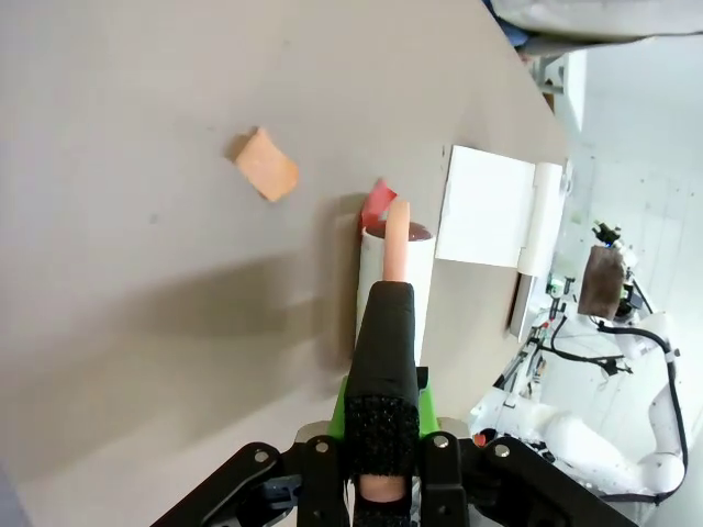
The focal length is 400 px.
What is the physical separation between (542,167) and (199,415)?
1.105 ft

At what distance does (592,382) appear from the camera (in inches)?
118.49

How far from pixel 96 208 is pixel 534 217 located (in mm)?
342

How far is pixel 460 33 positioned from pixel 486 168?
12.5 cm

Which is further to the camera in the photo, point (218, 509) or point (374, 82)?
point (374, 82)

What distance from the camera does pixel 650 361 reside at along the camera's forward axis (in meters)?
2.662

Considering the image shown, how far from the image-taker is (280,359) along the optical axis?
0.706 ft

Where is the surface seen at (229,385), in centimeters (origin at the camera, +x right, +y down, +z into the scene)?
(-6.1, 5.8, 18.7)

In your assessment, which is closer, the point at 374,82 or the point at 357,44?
the point at 357,44

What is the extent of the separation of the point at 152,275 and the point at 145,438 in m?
0.075

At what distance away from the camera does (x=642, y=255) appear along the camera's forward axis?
9.288 feet

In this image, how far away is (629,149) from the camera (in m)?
2.789

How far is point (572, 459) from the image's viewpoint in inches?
32.47

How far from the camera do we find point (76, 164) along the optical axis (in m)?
0.106

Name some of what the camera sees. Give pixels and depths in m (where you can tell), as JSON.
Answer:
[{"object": "red scrap", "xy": [378, 202]}, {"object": "orange scrap", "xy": [264, 164], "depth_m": 0.171}]

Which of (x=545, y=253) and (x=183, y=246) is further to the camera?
(x=545, y=253)

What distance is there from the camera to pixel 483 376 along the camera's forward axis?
674 millimetres

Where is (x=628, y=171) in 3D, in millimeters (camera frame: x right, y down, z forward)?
(2422, -851, 2827)
